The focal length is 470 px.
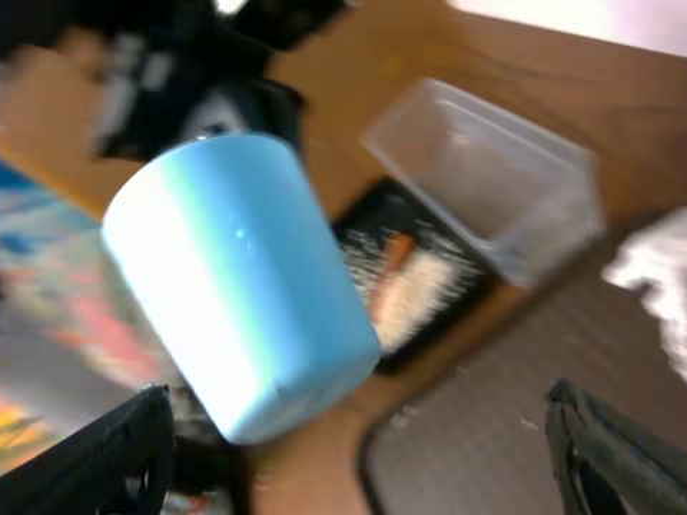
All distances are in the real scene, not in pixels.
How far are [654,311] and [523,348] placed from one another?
0.383 feet

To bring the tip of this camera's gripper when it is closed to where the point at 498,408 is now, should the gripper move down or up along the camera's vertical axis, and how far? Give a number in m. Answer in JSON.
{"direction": "down", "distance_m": 0.107}

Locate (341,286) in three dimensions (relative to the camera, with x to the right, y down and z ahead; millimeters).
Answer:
(-1, 9, 148)

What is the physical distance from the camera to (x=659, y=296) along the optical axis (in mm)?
362

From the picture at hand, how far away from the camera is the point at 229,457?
0.591 metres

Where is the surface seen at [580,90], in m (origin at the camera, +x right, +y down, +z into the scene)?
(0.309, -0.218, 0.597)

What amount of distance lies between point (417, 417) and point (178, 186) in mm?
405

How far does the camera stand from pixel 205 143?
5.74 inches

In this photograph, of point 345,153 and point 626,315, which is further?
point 345,153

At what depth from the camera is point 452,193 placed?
63.1 cm

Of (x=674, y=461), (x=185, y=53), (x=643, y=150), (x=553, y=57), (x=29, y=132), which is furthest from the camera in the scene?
(x=29, y=132)

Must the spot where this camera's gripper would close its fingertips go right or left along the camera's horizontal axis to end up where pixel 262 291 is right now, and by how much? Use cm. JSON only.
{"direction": "left", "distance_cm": 2.5}

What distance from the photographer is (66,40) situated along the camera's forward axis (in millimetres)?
237

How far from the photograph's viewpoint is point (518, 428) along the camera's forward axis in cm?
41.2

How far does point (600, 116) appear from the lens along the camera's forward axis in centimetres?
55.3

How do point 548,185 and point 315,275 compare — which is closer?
point 315,275

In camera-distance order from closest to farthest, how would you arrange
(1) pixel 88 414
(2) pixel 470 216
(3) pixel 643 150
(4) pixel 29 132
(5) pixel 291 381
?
1. (5) pixel 291 381
2. (1) pixel 88 414
3. (3) pixel 643 150
4. (2) pixel 470 216
5. (4) pixel 29 132

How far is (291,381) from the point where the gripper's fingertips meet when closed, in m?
0.039

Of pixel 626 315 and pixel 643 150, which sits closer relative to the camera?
pixel 626 315

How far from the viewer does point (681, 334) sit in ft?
1.151

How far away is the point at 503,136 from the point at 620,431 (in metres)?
0.538

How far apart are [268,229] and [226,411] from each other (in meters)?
0.055

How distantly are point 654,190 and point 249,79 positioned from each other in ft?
1.412

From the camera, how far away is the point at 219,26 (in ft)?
0.655

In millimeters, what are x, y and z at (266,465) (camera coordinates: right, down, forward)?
(-93, 254, 567)

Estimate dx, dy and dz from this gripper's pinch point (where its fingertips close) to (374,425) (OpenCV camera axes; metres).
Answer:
(0.032, 0.147, 0.406)

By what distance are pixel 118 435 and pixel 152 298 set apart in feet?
0.247
